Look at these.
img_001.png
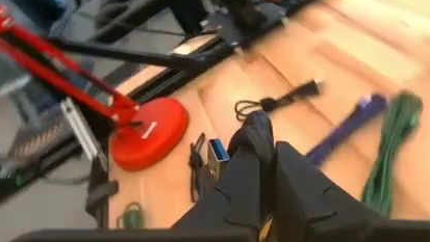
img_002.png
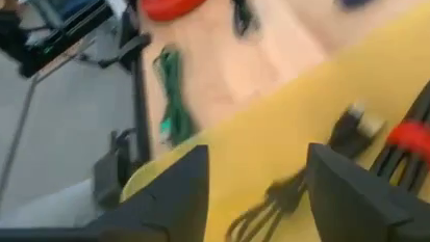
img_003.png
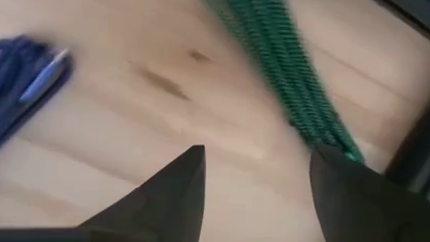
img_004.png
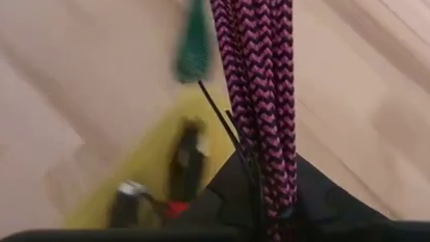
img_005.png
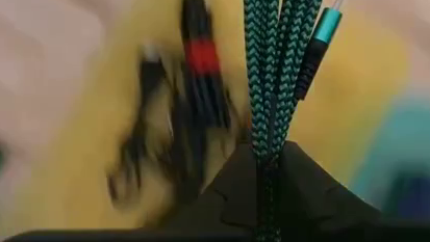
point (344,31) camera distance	29 centimetres
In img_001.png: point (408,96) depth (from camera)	38 centimetres
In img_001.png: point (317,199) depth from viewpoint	7 centimetres
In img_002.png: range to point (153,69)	43 centimetres
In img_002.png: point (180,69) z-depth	41 centimetres
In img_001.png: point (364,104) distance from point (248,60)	27 centimetres
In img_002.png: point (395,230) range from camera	6 centimetres
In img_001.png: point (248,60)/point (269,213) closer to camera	Point (269,213)
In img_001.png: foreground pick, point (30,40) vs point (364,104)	Point (364,104)
